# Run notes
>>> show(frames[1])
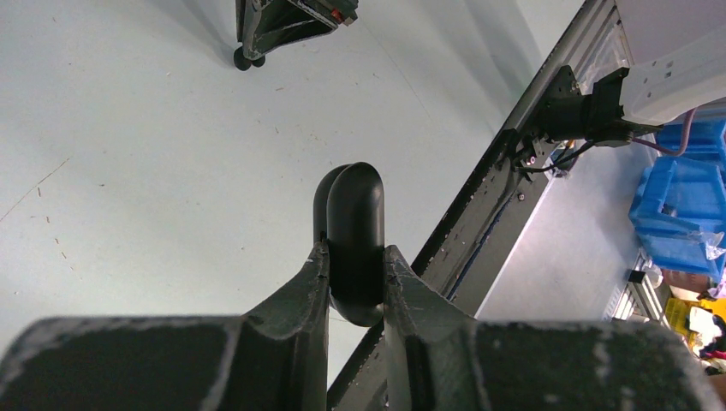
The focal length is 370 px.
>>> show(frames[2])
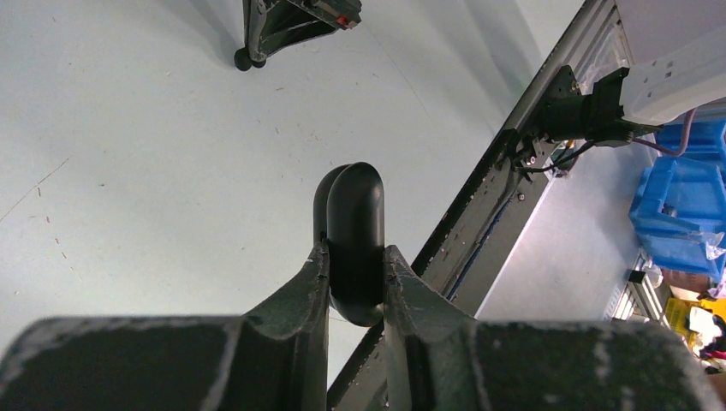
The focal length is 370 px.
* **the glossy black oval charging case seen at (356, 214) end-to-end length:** 6.2 cm
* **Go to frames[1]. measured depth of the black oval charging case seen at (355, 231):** 13.6 cm
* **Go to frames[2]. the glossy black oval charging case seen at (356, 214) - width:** 2.1 cm
